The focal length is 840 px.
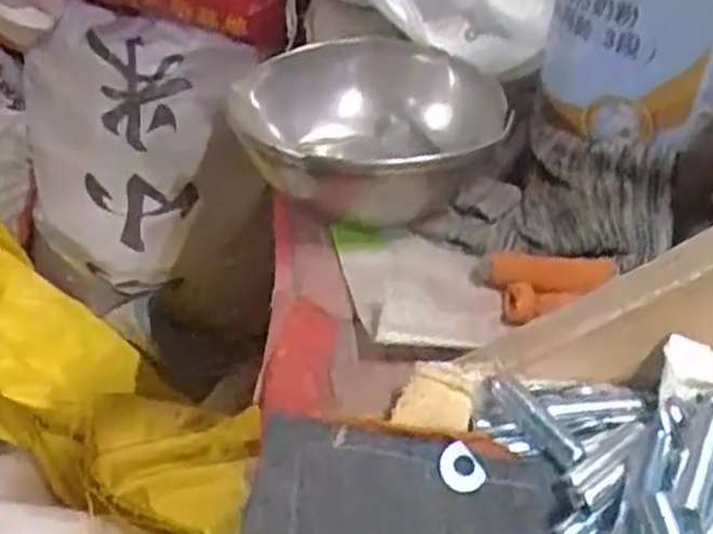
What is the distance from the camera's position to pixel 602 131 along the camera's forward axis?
1.553ft

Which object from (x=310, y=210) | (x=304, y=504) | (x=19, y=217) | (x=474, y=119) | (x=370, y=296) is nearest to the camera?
(x=304, y=504)

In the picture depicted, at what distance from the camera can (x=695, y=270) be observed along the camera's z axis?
0.326 meters

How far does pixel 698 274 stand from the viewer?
32.6 centimetres

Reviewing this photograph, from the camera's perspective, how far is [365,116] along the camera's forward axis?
52.7cm

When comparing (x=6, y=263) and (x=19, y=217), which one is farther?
(x=19, y=217)

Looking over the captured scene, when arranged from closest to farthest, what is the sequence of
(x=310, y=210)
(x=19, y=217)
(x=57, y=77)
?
(x=310, y=210)
(x=57, y=77)
(x=19, y=217)

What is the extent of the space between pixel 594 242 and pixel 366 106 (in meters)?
0.164

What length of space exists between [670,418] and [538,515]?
6.9cm

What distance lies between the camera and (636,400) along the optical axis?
357 millimetres

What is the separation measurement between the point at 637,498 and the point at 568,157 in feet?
0.779

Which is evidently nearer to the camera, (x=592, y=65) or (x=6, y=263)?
(x=592, y=65)

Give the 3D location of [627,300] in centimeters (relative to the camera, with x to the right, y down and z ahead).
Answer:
(10.8, 1.3, 33.4)

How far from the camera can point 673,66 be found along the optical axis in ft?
1.461

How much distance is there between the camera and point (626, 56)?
44.8 cm

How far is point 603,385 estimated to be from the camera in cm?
35.9

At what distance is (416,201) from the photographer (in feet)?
1.470

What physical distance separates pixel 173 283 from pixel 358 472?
0.696 meters

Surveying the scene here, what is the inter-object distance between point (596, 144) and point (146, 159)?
0.535 meters

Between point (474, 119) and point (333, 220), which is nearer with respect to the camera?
point (333, 220)

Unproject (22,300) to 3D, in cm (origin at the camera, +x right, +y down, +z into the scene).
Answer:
(-34.8, 3.5, 86.6)

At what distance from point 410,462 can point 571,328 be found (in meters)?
0.086

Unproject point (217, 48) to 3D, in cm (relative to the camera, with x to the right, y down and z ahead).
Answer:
(-14.5, -22.9, 87.0)
